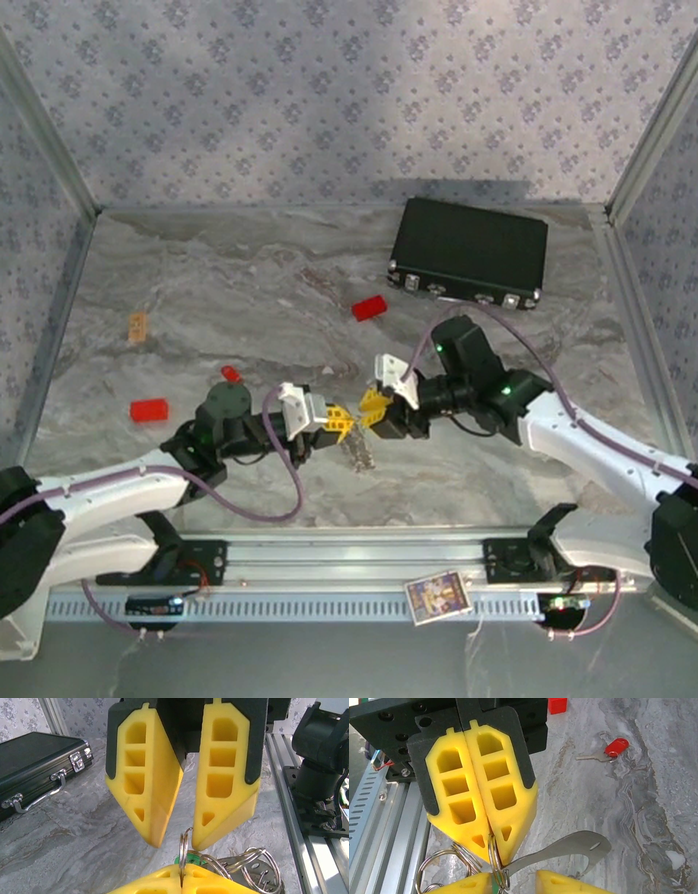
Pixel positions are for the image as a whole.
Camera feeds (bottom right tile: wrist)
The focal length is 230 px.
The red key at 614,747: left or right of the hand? It's right for the red key at 614,747.
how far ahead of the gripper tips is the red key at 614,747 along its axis Still 28.0cm.
